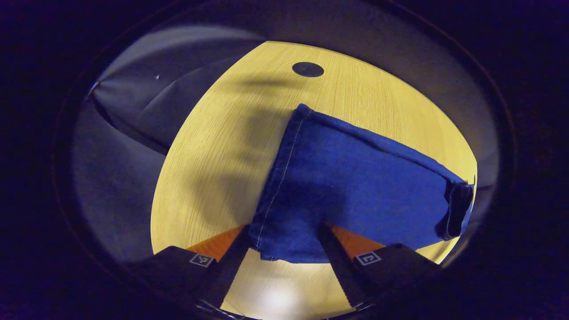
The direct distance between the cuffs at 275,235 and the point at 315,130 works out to 0.136 metres.
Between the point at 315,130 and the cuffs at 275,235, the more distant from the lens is the point at 315,130.
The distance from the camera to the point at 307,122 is 0.155 metres.
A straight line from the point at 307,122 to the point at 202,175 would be 0.142 metres long.
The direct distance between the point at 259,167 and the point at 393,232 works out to 0.200 metres.
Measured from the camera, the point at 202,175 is 0.149 metres away.
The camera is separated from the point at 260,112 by 0.166 metres.
